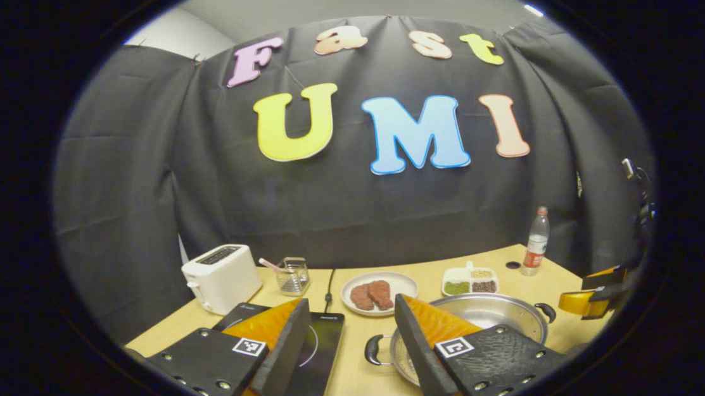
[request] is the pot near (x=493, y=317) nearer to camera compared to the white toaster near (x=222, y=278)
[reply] yes
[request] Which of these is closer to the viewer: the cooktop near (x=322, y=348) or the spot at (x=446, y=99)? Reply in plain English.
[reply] Depth-wise, of the cooktop near (x=322, y=348) and the spot at (x=446, y=99), the nearer is the cooktop near (x=322, y=348).
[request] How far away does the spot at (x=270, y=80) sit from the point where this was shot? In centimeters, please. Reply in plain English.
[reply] The range from the camera to the spot at (x=270, y=80) is 73.0 centimeters.
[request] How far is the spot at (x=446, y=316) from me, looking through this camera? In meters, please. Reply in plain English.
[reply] From where the picture was taken, the spot at (x=446, y=316) is about 0.103 meters away.
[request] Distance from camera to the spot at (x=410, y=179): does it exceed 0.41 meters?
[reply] yes
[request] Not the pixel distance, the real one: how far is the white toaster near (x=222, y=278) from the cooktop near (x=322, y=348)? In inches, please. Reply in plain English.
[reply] From the white toaster near (x=222, y=278) to the cooktop near (x=322, y=348) it is 13.4 inches.
